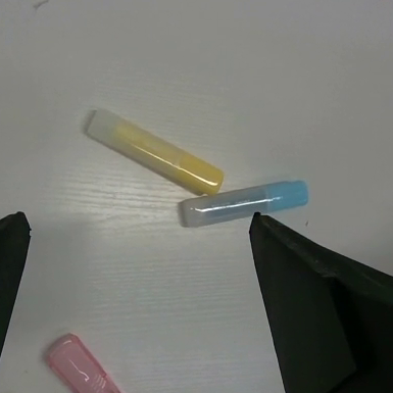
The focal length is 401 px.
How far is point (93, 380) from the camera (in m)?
0.293
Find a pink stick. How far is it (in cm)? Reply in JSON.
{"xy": [89, 388], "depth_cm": 29.1}
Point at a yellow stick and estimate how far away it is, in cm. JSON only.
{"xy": [154, 151], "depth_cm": 31.8}
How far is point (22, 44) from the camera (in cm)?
30.3
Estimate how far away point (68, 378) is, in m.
0.287
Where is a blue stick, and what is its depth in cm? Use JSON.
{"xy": [244, 202], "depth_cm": 34.4}
